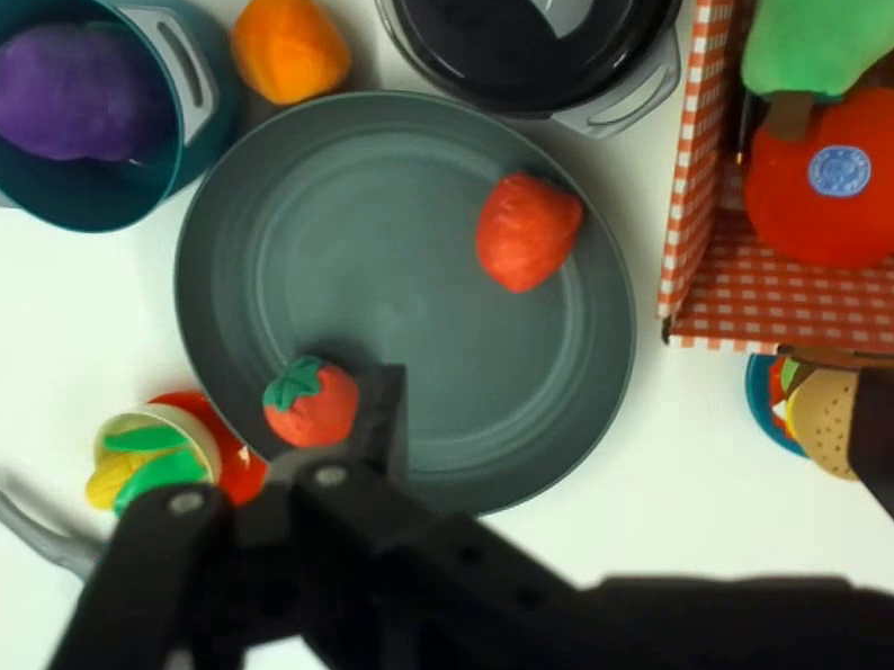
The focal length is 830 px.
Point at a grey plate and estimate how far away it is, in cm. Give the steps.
Pixel: (330, 271)
Edge pixels: (184, 229), (632, 361)
Size in pixels = √((632 − 184)² + (361 − 229)²) = 467 px
True size ≈ 24.8 cm
Depth = focal length × true size / size in pixels = 830 × 24.8 / 467 = 44.1 cm
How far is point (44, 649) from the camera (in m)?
0.644
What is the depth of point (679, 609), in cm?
9.1
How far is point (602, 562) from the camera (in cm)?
51.5
